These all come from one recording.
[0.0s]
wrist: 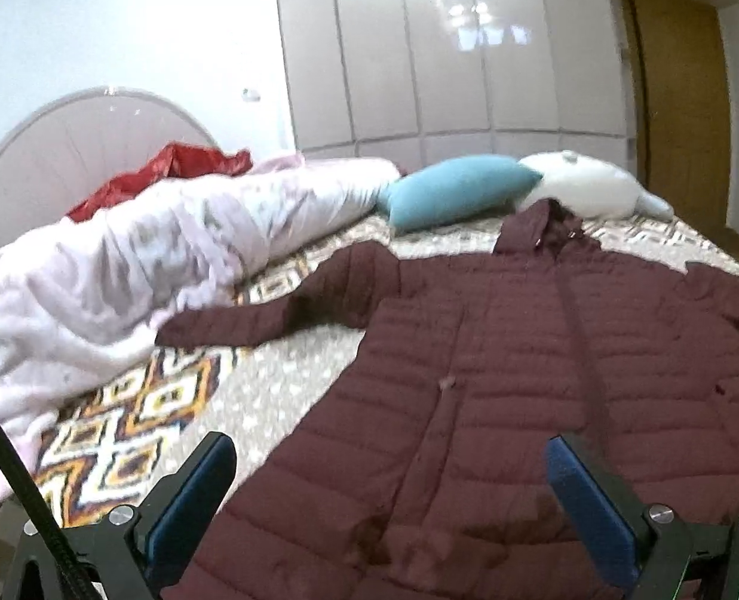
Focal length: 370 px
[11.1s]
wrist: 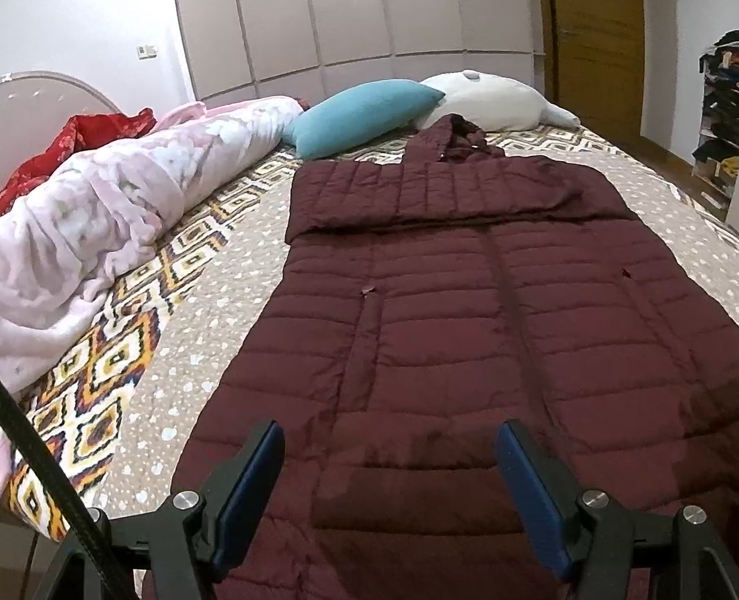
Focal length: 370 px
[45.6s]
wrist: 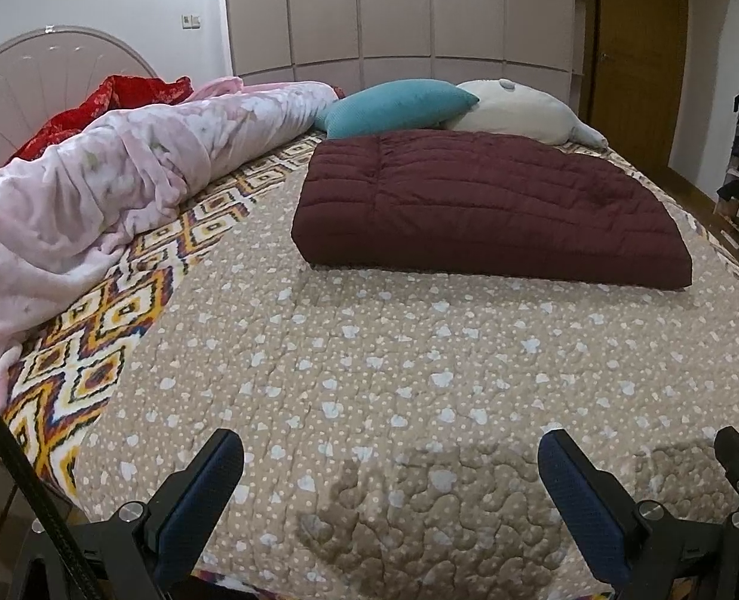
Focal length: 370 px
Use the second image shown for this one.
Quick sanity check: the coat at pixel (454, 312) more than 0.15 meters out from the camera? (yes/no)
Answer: Yes.
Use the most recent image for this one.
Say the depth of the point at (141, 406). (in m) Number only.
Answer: 0.290
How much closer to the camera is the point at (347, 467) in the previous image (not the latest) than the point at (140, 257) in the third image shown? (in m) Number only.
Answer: 0.328
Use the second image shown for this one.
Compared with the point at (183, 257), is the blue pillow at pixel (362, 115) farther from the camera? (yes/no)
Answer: Yes.
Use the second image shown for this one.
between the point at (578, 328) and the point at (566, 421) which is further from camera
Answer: point at (578, 328)
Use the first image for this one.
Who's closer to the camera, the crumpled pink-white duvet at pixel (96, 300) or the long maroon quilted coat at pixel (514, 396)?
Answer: long maroon quilted coat
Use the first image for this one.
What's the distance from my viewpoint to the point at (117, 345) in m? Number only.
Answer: 0.506
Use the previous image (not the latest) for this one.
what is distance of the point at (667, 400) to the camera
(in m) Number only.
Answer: 0.206
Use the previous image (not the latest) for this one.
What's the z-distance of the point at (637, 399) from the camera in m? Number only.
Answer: 0.215
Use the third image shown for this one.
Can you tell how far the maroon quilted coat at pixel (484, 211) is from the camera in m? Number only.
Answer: 0.380
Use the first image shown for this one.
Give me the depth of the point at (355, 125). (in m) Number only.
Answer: 2.188
